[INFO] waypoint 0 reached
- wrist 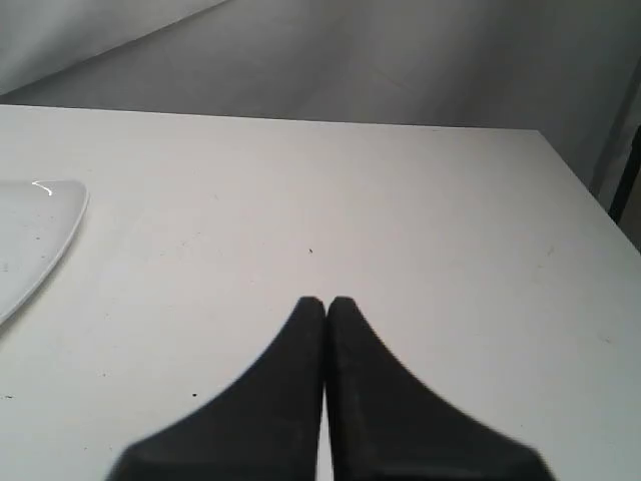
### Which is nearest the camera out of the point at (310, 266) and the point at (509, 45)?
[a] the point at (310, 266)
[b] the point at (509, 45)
a

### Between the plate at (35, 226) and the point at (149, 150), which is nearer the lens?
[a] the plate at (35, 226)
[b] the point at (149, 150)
a

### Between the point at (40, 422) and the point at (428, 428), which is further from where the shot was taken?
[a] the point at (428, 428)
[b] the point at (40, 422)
b

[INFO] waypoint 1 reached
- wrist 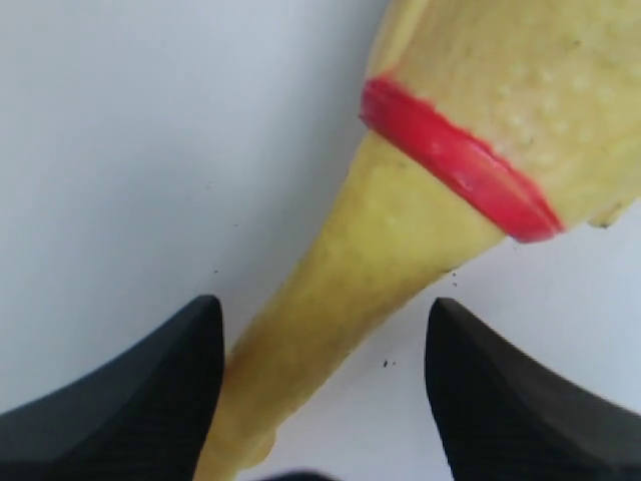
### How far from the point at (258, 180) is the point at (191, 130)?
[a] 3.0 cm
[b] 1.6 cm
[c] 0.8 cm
a

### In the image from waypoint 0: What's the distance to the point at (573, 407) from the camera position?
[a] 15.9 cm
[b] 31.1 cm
b

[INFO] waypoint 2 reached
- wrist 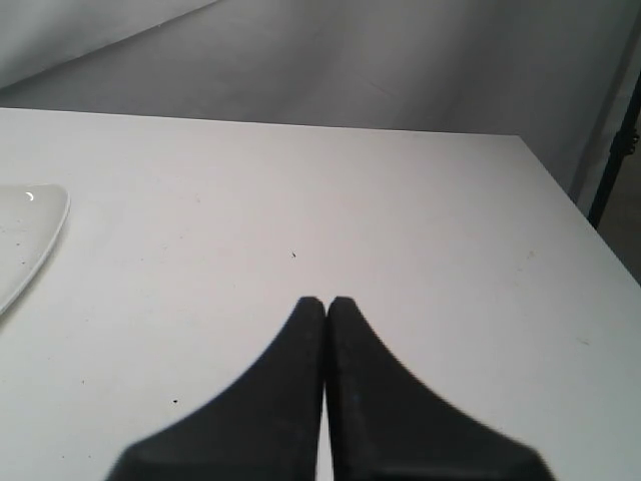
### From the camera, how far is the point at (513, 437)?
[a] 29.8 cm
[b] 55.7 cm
a

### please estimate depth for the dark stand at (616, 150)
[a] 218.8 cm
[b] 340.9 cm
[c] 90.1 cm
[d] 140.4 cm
c

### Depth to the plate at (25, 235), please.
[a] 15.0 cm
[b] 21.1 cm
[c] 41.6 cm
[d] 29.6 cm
c

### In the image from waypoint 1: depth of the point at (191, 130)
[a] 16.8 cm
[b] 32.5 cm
a

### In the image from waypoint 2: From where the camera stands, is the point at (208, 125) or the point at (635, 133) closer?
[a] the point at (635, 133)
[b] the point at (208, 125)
b

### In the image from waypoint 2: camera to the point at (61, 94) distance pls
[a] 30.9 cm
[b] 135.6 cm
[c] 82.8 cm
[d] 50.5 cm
c

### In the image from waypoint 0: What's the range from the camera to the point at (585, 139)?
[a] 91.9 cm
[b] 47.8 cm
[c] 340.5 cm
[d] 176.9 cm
a

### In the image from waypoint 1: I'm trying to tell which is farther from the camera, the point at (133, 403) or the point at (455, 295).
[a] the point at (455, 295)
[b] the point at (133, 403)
a

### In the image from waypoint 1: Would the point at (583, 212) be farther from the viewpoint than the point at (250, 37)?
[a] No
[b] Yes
a

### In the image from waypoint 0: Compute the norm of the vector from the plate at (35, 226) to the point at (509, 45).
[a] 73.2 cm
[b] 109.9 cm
a

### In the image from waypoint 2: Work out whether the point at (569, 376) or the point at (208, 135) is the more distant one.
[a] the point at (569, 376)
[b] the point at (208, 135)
b

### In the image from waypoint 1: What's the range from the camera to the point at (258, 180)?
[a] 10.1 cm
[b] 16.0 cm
b

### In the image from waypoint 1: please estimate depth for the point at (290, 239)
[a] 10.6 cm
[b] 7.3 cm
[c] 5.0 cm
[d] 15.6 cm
d

